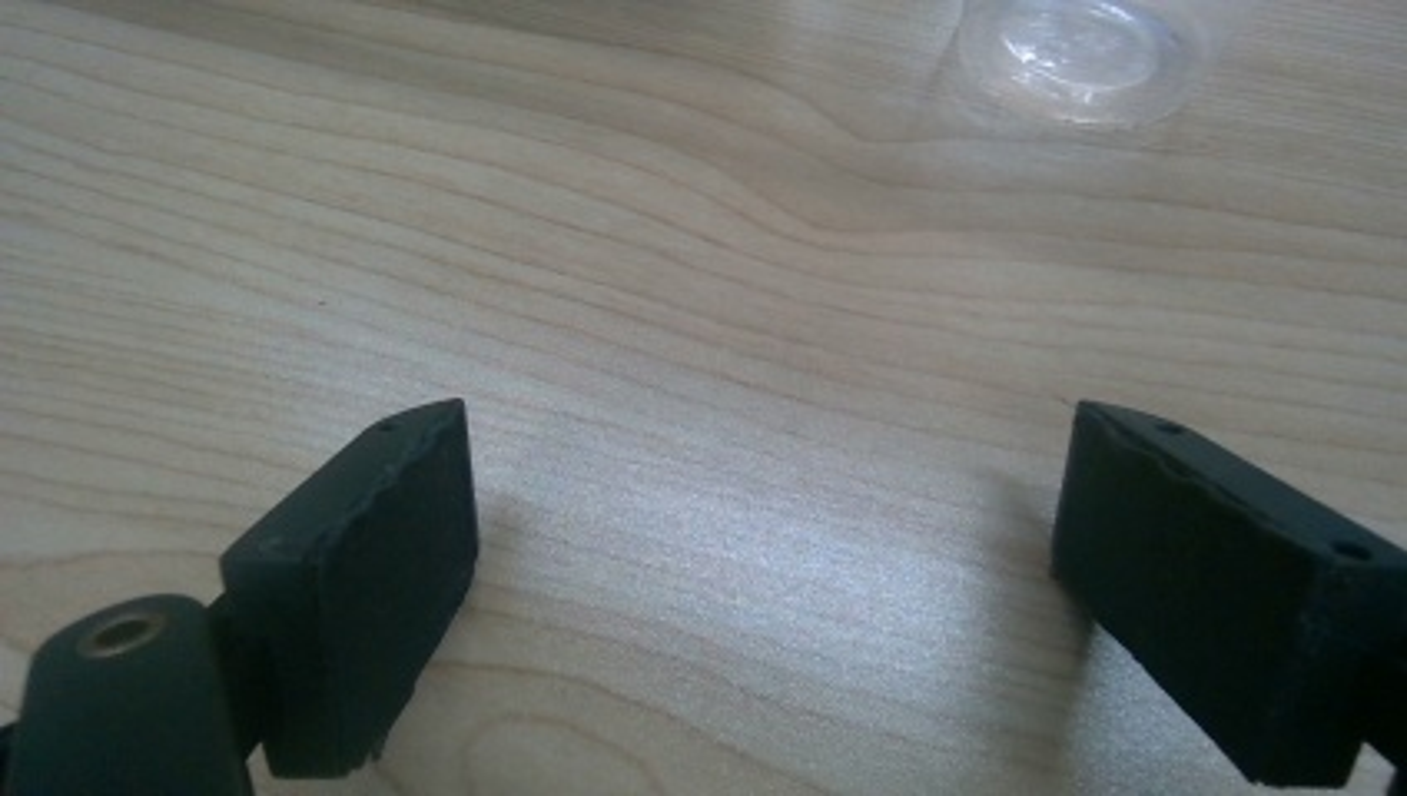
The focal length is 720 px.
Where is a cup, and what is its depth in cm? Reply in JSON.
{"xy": [1086, 61], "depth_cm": 15.0}
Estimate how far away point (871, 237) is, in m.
0.129
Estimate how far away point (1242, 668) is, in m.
0.065
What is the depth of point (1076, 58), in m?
0.151
